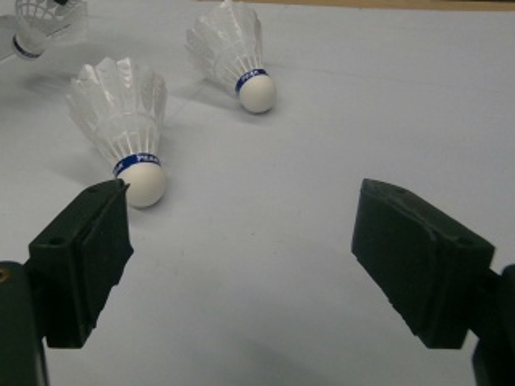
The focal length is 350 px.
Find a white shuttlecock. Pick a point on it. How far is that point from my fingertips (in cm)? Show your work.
Where the fingertips would meet: at (241, 213), depth ~ 11.2 cm
White shuttlecock: at (224, 34), depth ~ 24.4 cm
Forward = object depth - fingertip depth = 24.4 - 11.2 = 13.2 cm
Right of the fingertips ~ -0.1 cm
Down from the fingertips ~ -11.7 cm
Straight-line distance = sqrt(forward**2 + right**2 + down**2) = sqrt(13.2**2 + (-0.1)**2 + (-11.7)**2) = 17.6 cm
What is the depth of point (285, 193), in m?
0.19
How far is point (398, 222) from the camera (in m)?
0.08
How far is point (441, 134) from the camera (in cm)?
21.4
